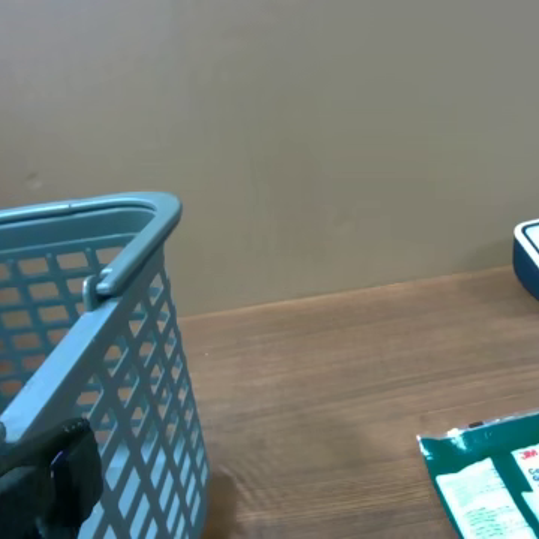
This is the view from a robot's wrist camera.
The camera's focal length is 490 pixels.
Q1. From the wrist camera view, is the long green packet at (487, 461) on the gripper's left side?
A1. No

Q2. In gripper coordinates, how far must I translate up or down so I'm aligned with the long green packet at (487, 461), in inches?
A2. Shift 11 inches down.

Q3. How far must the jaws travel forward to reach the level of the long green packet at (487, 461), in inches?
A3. Around 9 inches to go.

